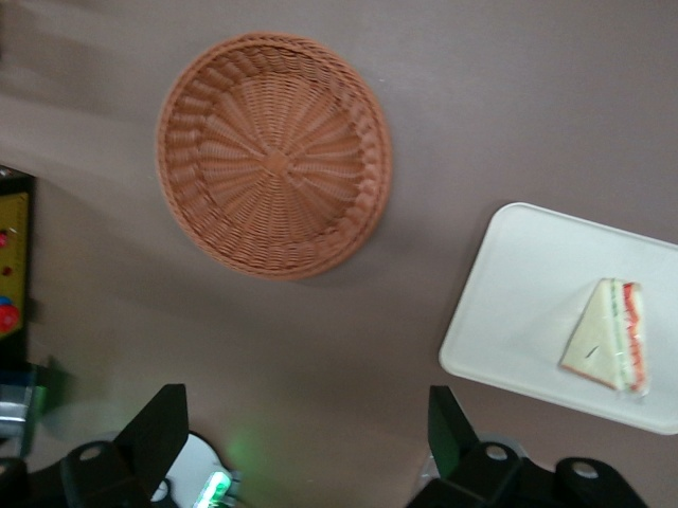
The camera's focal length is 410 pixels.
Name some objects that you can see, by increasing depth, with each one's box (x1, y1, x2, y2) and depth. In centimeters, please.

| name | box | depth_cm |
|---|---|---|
| brown wicker basket | [157, 33, 391, 279] | 53.6 |
| white tray | [440, 203, 678, 434] | 55.2 |
| yellow black control box | [0, 165, 35, 368] | 56.9 |
| sandwich | [560, 278, 648, 395] | 57.0 |

